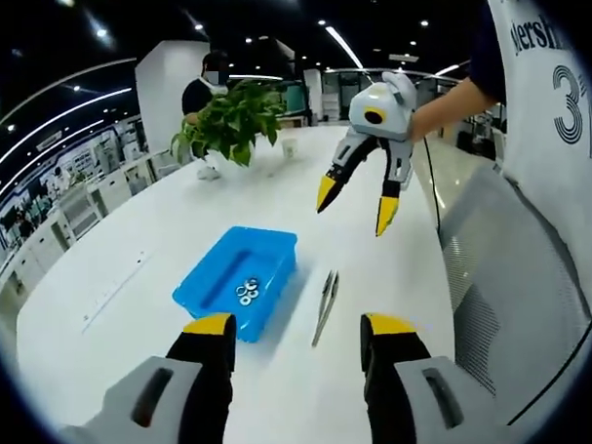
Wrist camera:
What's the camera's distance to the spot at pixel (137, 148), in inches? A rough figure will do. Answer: 103
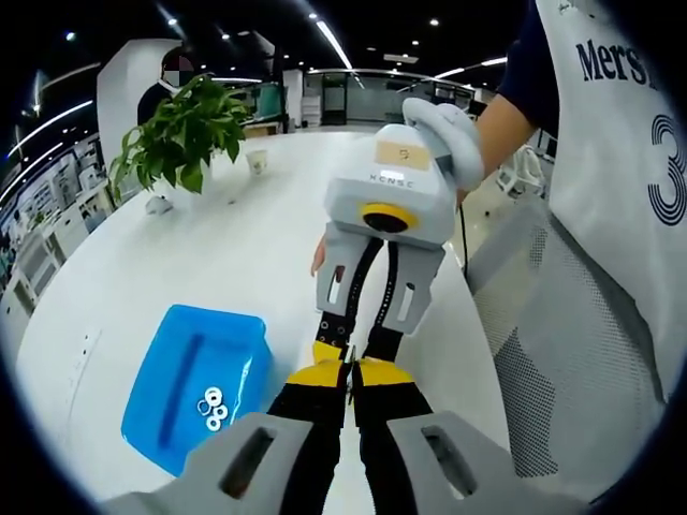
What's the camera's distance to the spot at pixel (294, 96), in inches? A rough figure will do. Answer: 191
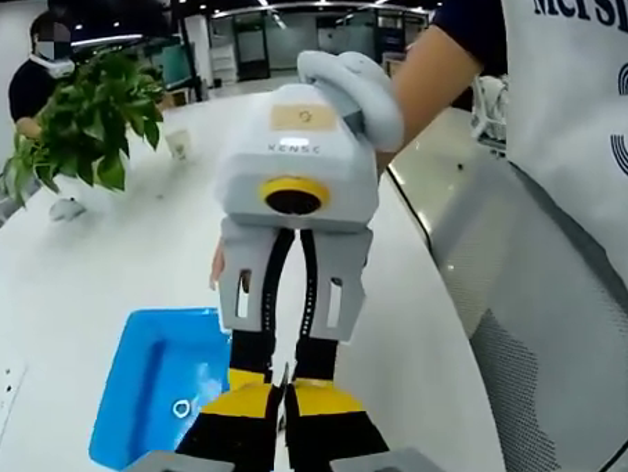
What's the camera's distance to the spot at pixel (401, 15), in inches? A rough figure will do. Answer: 176
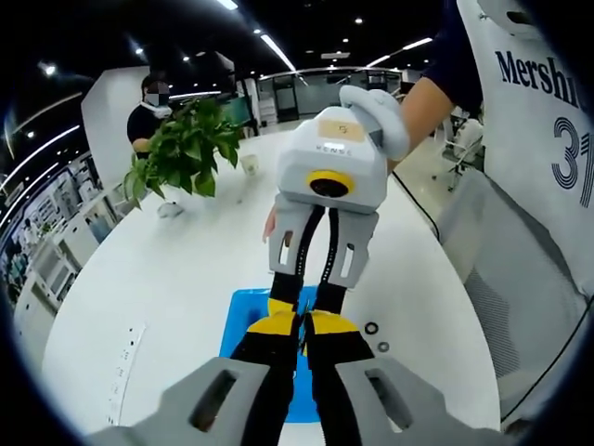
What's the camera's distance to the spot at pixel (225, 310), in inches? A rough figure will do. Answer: 11
